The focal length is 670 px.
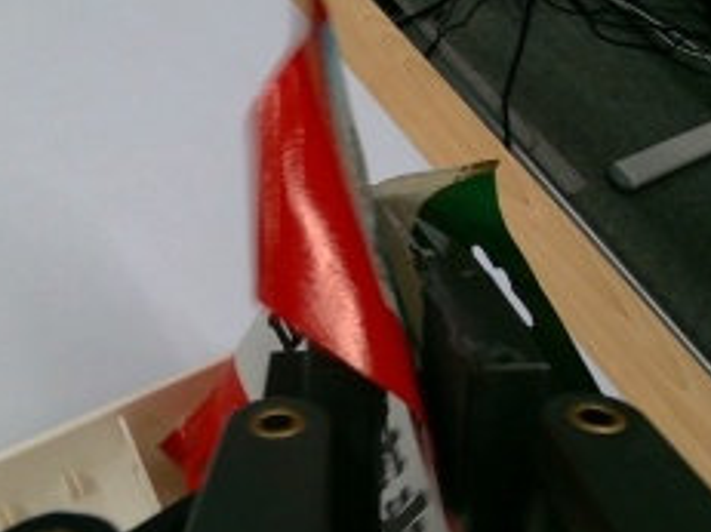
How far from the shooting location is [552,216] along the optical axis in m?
0.430

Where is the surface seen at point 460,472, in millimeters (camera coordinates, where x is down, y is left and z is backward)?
(24, -12, -77)

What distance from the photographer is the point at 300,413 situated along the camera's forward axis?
0.072 meters

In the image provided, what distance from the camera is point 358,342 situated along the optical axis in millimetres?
82

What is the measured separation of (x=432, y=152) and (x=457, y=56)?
119.8 centimetres

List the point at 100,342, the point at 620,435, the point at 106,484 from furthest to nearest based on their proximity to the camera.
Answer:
the point at 100,342
the point at 106,484
the point at 620,435

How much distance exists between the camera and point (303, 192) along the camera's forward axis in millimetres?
85

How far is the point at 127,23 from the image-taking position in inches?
15.96

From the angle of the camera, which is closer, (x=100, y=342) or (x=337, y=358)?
(x=337, y=358)

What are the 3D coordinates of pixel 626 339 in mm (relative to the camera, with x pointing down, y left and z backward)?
(43, -159, -395)

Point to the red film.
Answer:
[324, 259]

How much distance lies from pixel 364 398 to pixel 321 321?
1.1 cm

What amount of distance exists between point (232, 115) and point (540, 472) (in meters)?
0.348

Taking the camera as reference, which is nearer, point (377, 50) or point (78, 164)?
point (78, 164)

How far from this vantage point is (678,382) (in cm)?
38.9

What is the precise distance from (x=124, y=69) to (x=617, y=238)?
1.182 metres

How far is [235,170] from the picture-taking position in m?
0.369

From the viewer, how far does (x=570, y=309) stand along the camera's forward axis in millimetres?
391
